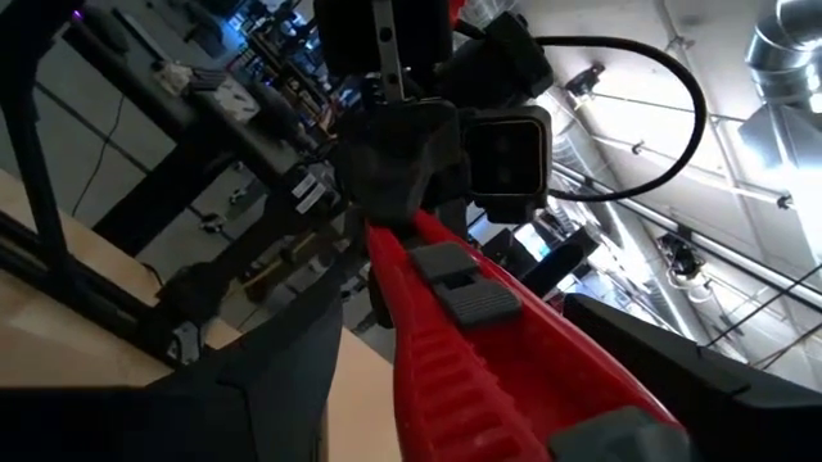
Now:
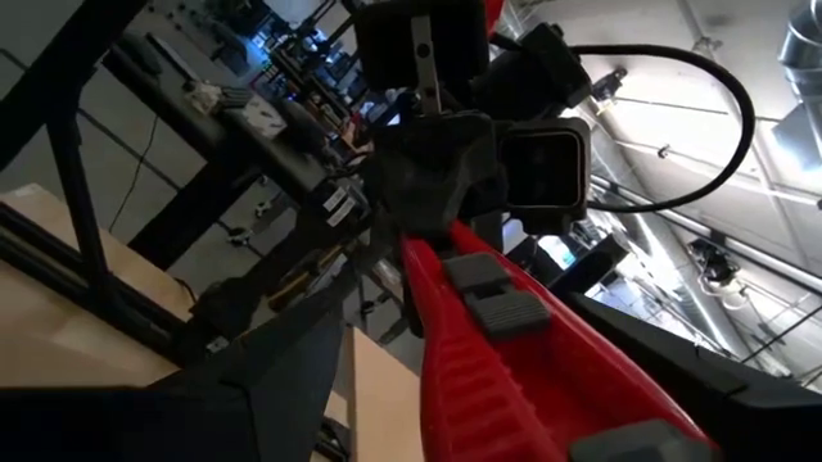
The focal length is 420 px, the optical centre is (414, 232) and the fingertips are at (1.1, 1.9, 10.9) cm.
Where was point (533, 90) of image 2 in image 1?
[497, 79]
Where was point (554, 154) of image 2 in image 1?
[517, 142]
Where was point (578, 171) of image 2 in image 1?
[540, 159]
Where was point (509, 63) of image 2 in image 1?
[473, 51]
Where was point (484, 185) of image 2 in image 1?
[448, 173]
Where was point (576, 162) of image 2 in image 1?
[537, 150]
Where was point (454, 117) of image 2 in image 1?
[417, 104]
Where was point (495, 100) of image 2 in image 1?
[459, 88]
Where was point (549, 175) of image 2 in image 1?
[512, 163]
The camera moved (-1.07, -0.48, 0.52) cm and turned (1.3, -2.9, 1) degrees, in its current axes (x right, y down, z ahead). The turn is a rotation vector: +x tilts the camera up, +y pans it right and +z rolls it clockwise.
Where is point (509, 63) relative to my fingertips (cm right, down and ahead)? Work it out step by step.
In image 1: (473, 51)
Lens distortion: small
Without the rotation = (473, 51) rotated by (-1.3, 2.9, -1) degrees = (491, 60)
Shift in x = 491 - 509 = -18 px
Pixels from centre = 491 - 414 = 77 px
Depth = (focal length · move right - pixels from centre · move ahead) / shift = (420 · (-1.07) - 77 · 0.52) / (-18) = (-449.4 - 40.04) / (-18) = -489.44 / (-18) = 27.2 cm
Right of the camera ≈ 6.1 cm
Down from the camera ≈ -11.1 cm
Offset = (right, down, depth) - fingertips = (6.1, -11.1, 27.2) - (1.1, 1.9, 10.9) = (5.0, -13.0, 16.3) cm
Between the fingers? no
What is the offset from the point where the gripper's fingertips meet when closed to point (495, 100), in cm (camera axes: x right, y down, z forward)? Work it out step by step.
In image 1: (459, 88)
Lens distortion: small
Without the rotation = (459, 88) rotated by (-1.3, 2.9, -1) degrees = (478, 97)
Shift in x = 478 - 495 = -17 px
Pixels from centre = 478 - 414 = 64 px
Depth = (focal length · move right - pixels from centre · move ahead) / shift = (420 · (-1.07) - 64 · 0.52) / (-17) = (-449.4 - 33.28) / (-17) = -482.68 / (-17) = 28.4 cm
Right of the camera = (x - centre x) · depth / focal length = (495 - 414) · 28.4 / 420 = 5.5 cm
Down from the camera = (y - centre y) · depth / focal length = (100 - 232) · 28.4 / 420 = -8.9 cm
Offset = (right, down, depth) - fingertips = (5.5, -8.9, 28.4) - (1.1, 1.9, 10.9) = (4.4, -10.8, 17.5) cm
Between the fingers? no
